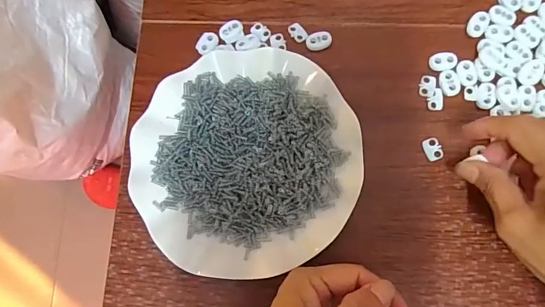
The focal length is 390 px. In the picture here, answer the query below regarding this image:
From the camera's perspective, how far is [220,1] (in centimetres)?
37.3

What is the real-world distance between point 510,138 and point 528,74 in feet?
0.350

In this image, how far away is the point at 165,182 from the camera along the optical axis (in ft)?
1.038

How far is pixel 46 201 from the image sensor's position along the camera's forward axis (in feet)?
2.815

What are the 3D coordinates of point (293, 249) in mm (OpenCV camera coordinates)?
(17, 75, 297)

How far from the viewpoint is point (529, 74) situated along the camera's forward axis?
323mm

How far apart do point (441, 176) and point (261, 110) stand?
0.522 ft

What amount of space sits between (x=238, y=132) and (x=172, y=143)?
5.7cm

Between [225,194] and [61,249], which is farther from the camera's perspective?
[61,249]

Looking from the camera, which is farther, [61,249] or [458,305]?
[61,249]

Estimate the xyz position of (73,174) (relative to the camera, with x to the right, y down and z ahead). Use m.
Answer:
(-0.367, 0.041, 0.709)

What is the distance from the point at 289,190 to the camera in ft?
1.006

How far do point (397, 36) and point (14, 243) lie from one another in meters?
0.899

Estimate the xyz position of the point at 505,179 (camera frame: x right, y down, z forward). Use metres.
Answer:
(0.157, 0.018, 0.261)

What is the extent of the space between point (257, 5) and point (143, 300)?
28.3 cm

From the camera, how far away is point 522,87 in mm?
321

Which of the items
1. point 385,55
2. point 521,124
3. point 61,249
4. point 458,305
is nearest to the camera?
point 521,124

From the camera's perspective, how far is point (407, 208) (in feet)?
1.022

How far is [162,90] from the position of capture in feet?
1.083

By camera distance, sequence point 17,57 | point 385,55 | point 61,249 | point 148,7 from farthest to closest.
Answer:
point 61,249
point 17,57
point 148,7
point 385,55

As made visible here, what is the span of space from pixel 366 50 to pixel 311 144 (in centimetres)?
10.1

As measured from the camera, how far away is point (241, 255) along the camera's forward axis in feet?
0.981

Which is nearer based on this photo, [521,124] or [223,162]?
[521,124]
